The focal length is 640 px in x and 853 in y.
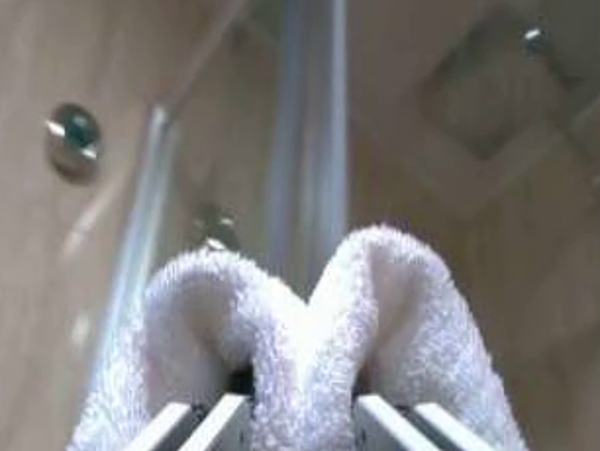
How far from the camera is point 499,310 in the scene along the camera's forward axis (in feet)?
4.855

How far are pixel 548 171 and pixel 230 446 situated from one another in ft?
4.723

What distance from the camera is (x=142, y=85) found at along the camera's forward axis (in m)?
1.135

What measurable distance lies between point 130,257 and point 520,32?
0.839 meters

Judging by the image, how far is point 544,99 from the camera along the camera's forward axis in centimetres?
139.0

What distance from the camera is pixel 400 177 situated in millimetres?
1526

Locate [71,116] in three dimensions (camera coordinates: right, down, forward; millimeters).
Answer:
(-359, -129, 976)

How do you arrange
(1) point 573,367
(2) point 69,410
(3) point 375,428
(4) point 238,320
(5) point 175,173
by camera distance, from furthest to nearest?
(1) point 573,367, (5) point 175,173, (2) point 69,410, (4) point 238,320, (3) point 375,428

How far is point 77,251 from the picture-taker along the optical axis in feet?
3.045

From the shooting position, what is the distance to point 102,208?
98.4 cm

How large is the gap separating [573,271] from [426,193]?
0.359 meters

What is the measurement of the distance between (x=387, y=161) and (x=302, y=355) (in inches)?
52.39

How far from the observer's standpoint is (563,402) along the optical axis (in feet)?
4.212

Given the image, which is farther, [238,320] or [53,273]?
[53,273]

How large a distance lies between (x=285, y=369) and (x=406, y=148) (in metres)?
1.330

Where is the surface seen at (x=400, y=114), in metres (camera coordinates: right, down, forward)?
(0.225, -0.188, 1.437)

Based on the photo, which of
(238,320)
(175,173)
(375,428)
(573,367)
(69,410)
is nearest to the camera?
(375,428)

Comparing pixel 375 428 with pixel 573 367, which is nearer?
pixel 375 428

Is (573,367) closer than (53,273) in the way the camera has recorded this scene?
No

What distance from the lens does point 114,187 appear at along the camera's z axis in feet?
3.329

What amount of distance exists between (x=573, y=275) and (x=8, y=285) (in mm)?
1081

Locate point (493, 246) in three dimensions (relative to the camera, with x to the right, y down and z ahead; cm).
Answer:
(46.1, 3.4, 156.2)

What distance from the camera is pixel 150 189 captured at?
1010mm
